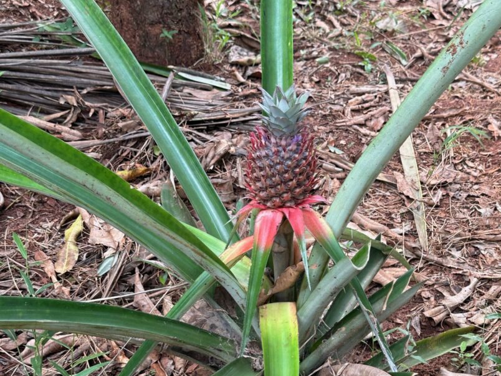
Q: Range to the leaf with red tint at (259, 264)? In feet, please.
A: 2.7 feet.
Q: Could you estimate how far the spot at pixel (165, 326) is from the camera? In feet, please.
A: 2.9 feet.
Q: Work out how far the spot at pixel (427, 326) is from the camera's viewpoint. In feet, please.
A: 4.1 feet.
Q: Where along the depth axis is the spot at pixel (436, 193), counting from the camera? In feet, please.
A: 4.8 feet.
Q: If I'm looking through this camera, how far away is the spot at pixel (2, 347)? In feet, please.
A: 3.9 feet.
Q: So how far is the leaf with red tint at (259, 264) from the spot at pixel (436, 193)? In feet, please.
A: 2.3 feet.
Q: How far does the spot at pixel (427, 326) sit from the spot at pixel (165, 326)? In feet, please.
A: 1.7 feet.
